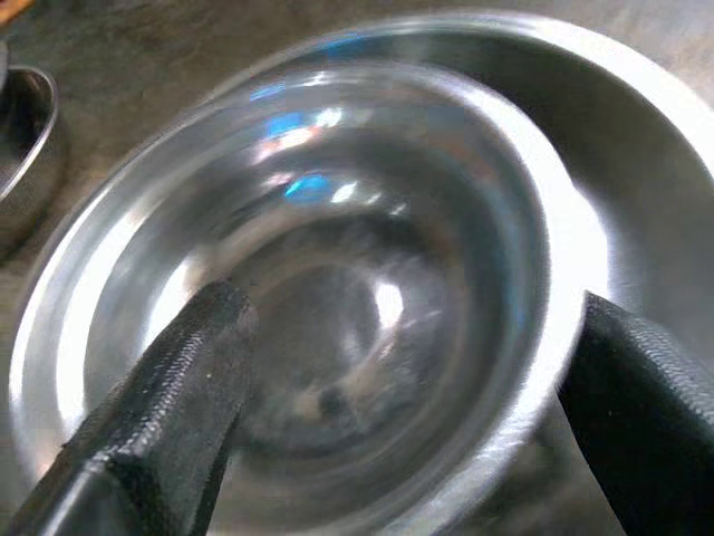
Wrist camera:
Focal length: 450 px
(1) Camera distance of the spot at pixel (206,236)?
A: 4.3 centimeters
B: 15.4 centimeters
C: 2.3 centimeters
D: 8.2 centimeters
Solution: B
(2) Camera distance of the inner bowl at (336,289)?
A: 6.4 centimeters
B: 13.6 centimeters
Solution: B
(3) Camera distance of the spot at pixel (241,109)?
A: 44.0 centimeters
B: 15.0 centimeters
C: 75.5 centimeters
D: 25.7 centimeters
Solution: B
